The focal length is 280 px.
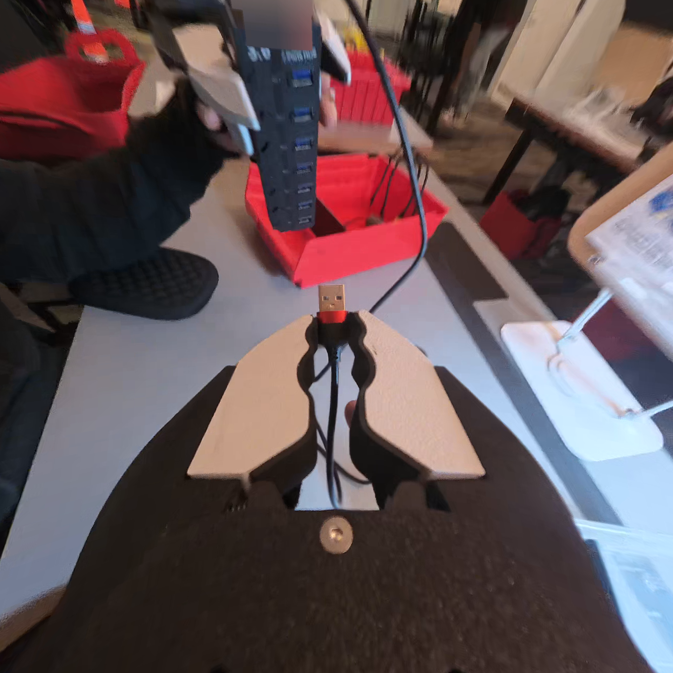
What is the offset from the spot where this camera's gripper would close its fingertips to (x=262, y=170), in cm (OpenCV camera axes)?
(-5.5, -11.5, 6.6)

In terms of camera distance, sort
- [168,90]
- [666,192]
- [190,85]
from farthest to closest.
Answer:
[168,90]
[666,192]
[190,85]

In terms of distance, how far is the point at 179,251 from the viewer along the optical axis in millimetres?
445

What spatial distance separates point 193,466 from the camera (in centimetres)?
6.5

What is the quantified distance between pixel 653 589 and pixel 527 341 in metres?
0.314

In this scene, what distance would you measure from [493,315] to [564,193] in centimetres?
198.2

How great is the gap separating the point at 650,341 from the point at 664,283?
147.2 cm

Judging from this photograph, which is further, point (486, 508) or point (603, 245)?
point (603, 245)

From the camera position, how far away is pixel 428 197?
0.515 m

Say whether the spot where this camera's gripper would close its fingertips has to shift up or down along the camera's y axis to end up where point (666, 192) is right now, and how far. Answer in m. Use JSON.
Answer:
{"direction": "up", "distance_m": 0.155}

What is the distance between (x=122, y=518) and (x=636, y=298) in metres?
0.473

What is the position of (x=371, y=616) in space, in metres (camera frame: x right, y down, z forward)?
(0.005, 0.040, 0.041)

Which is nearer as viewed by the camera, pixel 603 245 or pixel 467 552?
pixel 467 552

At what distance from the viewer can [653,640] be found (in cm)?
27.0

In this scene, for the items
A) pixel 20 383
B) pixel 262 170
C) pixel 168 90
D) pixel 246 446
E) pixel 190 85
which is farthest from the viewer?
pixel 168 90

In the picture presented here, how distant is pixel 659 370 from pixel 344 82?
2.257 meters

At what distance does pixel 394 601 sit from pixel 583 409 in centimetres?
51.7

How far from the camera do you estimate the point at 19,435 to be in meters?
0.274

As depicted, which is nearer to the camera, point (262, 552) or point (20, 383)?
point (262, 552)

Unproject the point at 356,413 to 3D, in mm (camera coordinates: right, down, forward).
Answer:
(6, 22, 79)

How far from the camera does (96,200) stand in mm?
312

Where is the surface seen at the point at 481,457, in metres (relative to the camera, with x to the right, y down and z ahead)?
(0.034, 0.028, 0.066)

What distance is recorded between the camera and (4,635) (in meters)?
0.208

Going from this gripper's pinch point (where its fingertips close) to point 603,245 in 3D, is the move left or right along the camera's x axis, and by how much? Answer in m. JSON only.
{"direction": "right", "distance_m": 0.340}

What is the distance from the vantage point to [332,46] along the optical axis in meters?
0.163

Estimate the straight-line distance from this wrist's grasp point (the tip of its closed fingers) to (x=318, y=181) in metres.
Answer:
0.501

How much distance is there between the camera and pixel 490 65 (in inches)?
180.45
